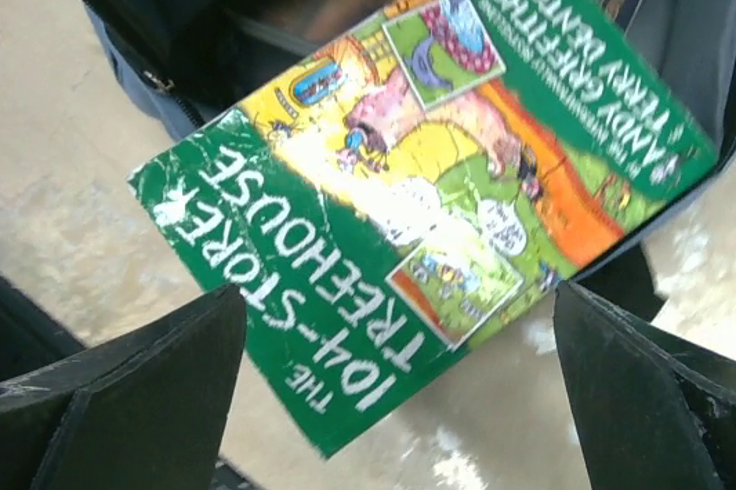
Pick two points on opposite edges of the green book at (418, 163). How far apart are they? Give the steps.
Physical span ≈ 12.9 cm
Edges: (332, 41), (524, 312)
Apparent span = √((524 - 332)² + (312 - 41)²) = 332 px
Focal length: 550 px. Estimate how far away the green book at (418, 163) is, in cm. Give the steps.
Depth = focal length × physical span / apparent span = 550 × 12.9 / 332 = 21.4 cm
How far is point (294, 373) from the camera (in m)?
0.20
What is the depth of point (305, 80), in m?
0.21
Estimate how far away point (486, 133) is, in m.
0.21
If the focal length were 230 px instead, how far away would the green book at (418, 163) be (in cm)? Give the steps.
Depth = focal length × physical span / apparent span = 230 × 12.9 / 332 = 8.9 cm
